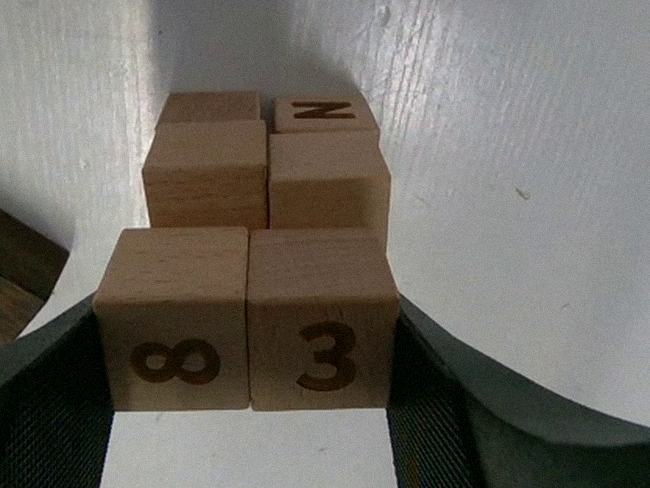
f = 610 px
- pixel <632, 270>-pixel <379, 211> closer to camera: Pixel <379, 211>.
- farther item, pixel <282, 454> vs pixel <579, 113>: Pixel <282, 454>.
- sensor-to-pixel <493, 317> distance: 25.3 cm.
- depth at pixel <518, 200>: 22.4 cm.
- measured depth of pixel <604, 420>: 7.6 cm.
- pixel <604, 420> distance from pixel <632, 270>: 19.1 cm.
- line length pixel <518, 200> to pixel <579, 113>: 3.6 cm.
